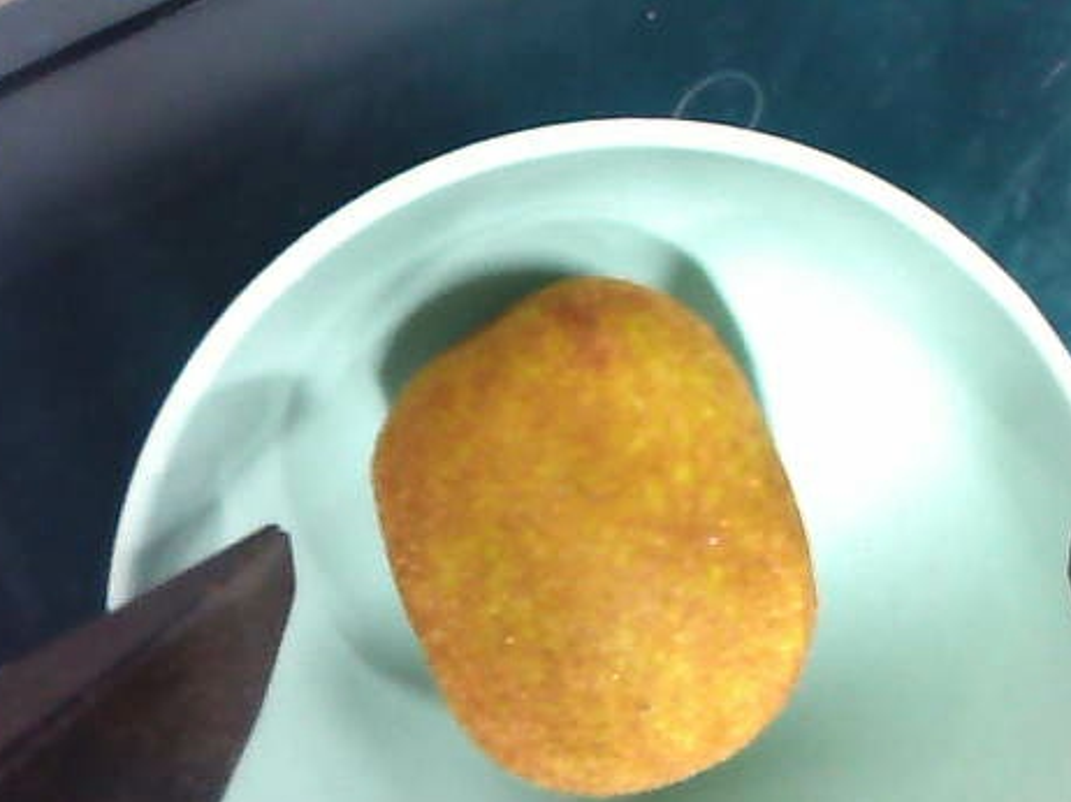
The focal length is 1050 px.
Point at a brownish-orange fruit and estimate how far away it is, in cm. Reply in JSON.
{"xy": [594, 531], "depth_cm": 13.6}
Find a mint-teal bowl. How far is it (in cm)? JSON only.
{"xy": [926, 411], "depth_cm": 16.6}
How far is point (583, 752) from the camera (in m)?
0.141
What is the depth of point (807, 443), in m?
0.183
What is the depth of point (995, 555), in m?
0.157
